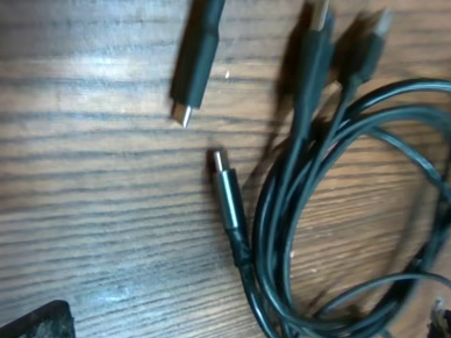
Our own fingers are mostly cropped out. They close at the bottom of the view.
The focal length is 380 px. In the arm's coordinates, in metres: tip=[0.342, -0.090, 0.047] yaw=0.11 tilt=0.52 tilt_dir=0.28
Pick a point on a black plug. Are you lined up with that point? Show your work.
Black plug: pixel (199, 47)
Where the gripper would land: (176, 229)
Error right in the picture ≈ 0.009 m
Error up in the picture ≈ 0.065 m
Picture right, in the arm's axes = (cos(yaw), sin(yaw)) = (cos(0.11), sin(0.11)) = (0.994, 0.110)
Picture up, in the arm's axes = (-sin(yaw), cos(yaw)) = (-0.110, 0.994)
Move = error right × picture right + error up × picture up = 0.009 × (0.994, 0.110) + 0.065 × (-0.110, 0.994) = (0.002, 0.066) m
New position = tip + move = (0.342, -0.090) + (0.002, 0.066) = (0.344, -0.024) m
Distance to move = √(0.002² + 0.066²) = 0.066 m
Lined up (within 0.02 m)? 0.066 ≥ 0.02, so no
